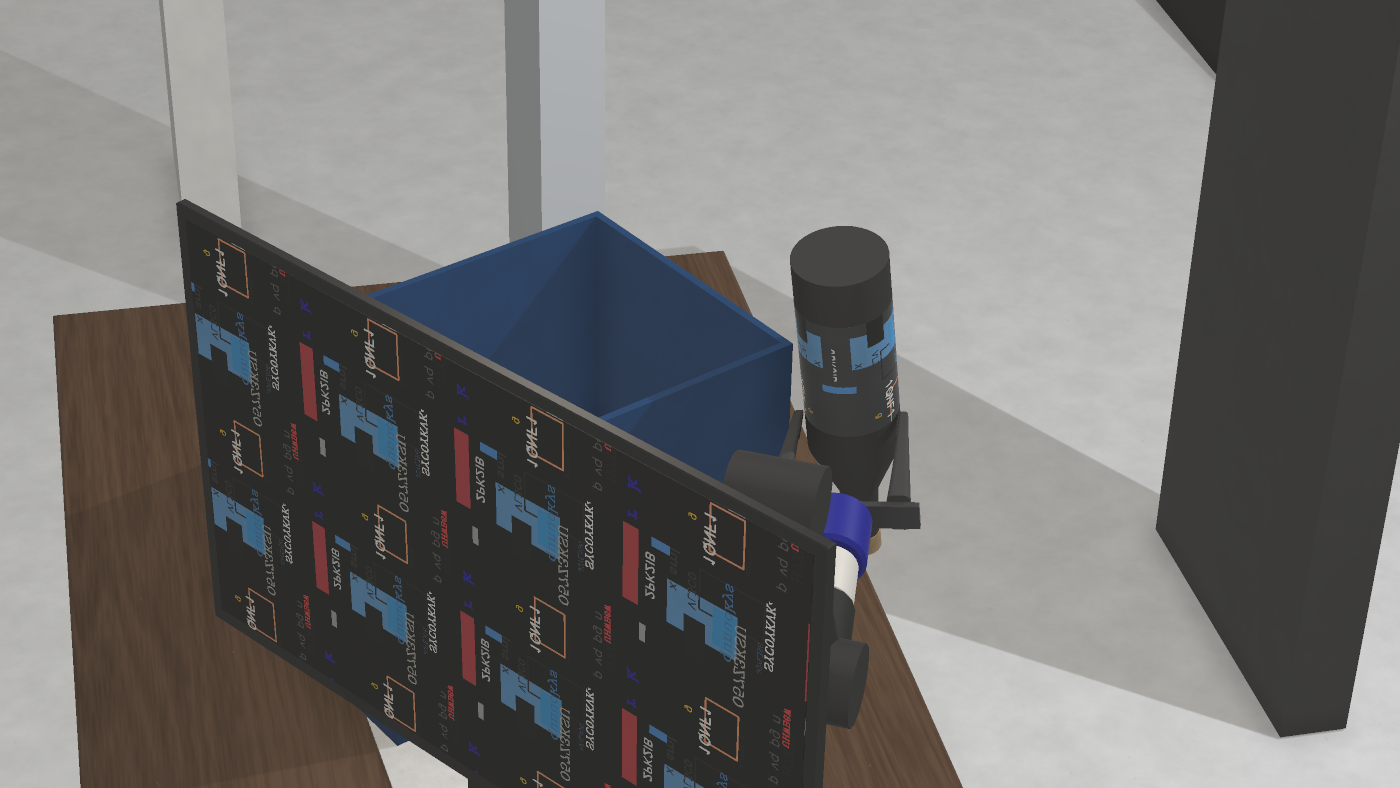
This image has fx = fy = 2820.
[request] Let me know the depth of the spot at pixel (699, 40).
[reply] 5.10 m
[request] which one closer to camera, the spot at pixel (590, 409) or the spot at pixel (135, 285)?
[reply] the spot at pixel (590, 409)
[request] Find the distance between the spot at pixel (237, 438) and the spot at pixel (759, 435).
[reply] 0.48 m
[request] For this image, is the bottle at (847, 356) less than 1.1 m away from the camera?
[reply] nope
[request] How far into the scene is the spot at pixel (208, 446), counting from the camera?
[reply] 1.97 m
